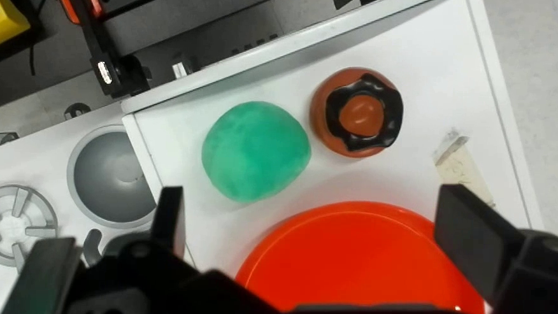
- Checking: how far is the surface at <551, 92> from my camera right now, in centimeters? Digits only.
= 124
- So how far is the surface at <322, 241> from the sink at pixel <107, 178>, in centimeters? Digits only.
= 50
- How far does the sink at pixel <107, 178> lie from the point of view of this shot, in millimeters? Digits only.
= 730
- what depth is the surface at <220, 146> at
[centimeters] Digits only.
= 28
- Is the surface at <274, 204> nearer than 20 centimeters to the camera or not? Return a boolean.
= false
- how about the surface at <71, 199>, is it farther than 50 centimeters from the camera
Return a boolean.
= true
